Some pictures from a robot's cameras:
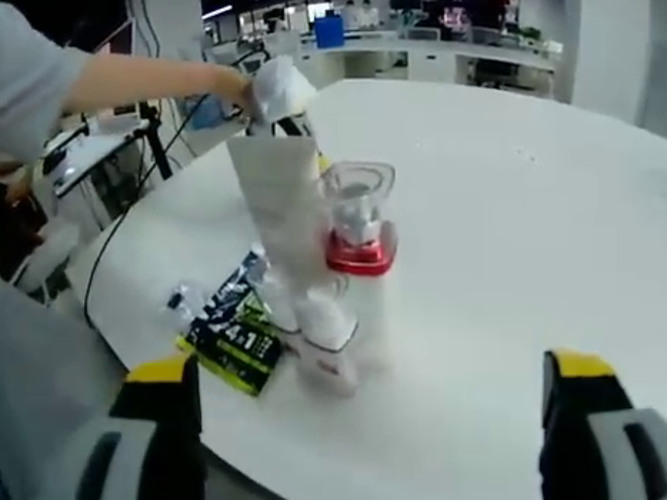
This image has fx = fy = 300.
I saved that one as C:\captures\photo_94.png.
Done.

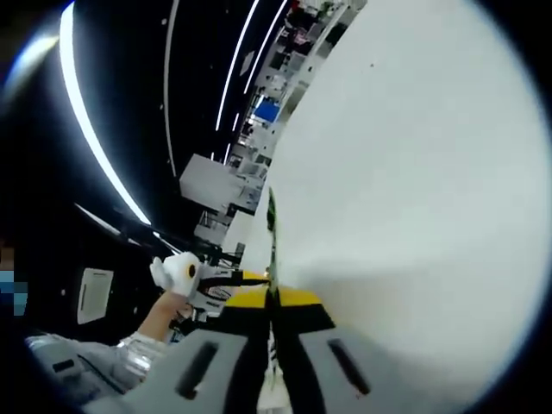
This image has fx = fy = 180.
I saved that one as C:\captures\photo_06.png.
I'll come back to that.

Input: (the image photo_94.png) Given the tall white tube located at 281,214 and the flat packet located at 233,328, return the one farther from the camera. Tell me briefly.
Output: The flat packet is further.
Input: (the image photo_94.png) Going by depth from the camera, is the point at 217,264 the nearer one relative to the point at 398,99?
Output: Yes
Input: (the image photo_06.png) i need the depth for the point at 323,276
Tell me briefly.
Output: 6.8 in from the camera.
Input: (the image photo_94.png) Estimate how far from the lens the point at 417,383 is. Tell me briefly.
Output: About 8.6 in.
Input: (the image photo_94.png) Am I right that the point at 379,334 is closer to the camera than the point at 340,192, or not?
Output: No
